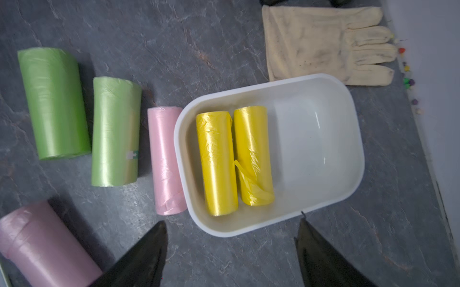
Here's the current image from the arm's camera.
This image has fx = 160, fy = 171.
The green roll located at [48, 66]: does the gripper go up or down in its camera picture to point straight at it?
Up.
Do you know how far the fingertips are from the pink trash-bag roll located at [170, 199]? I need it in cm.
About 12.9cm.
By how much should the gripper move forward to bring its tips level with the white plastic storage box located at [317, 154]? I need it in cm.
About 17.5cm.
How far forward until the jaws are level with the green roll located at [48, 66]? I need it in cm.
About 14.6cm.
